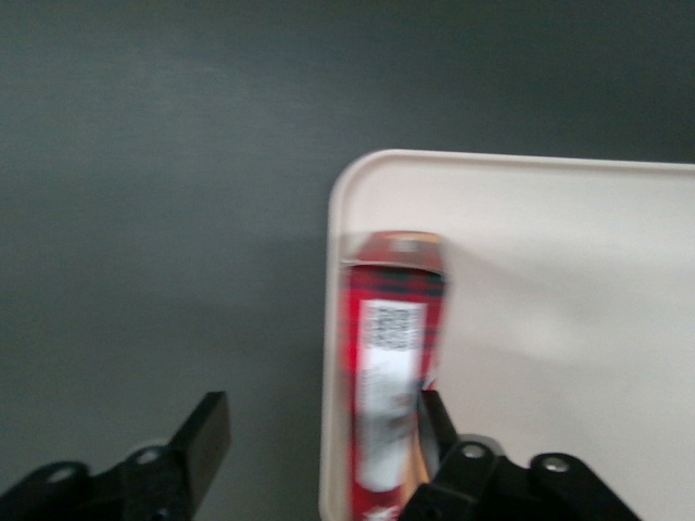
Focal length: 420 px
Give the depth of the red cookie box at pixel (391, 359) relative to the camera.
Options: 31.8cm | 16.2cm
16.2cm
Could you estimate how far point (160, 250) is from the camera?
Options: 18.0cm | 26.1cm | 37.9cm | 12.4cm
26.1cm
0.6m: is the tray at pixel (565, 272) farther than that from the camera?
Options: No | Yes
No
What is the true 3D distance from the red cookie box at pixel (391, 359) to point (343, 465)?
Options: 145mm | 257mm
145mm
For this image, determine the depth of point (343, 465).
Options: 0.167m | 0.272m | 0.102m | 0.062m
0.272m
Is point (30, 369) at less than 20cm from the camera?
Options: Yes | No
No
